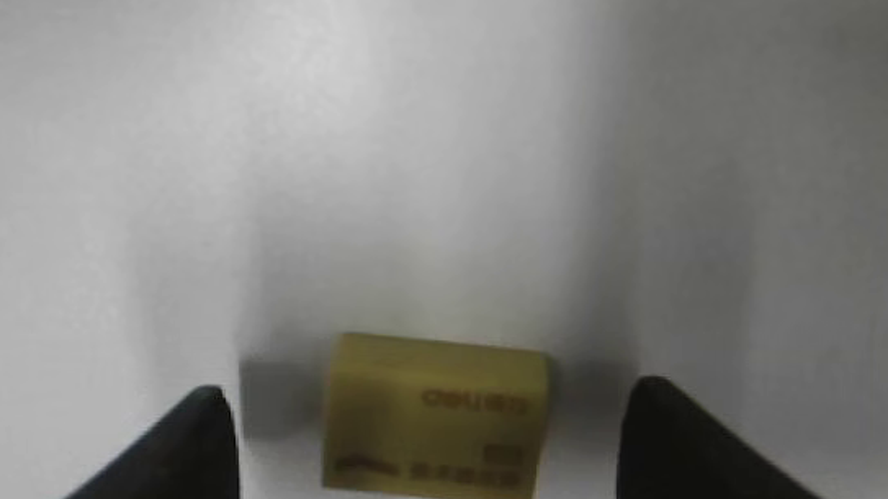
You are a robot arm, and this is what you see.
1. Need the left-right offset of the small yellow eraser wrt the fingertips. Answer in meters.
0.001 meters to the right.
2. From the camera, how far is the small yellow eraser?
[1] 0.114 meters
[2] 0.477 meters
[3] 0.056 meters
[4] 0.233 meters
1
